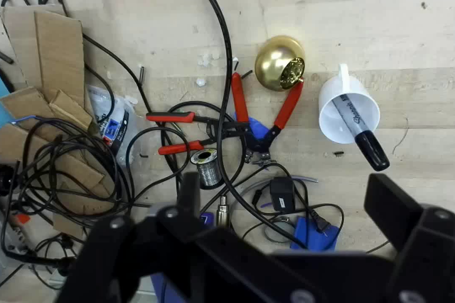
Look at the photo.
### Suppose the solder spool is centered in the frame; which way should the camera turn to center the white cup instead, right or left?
Right

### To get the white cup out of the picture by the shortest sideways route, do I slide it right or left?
Right

